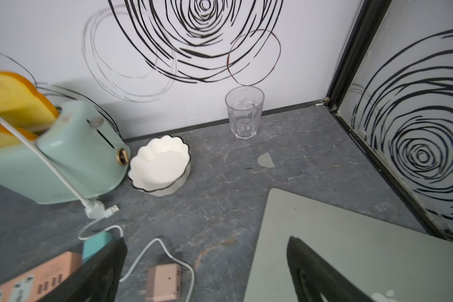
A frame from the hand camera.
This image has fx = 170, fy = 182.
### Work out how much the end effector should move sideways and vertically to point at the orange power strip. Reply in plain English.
11.3 inches to the left and 8.5 inches down.

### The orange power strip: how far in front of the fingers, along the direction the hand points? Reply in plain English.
Around 3.4 inches to go.

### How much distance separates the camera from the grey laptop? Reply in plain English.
About 8.7 inches from the camera.

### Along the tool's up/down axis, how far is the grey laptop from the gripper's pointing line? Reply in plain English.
Shift 5.3 inches down to line up.

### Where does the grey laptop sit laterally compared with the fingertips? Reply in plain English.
From here, 9.8 inches to the right.

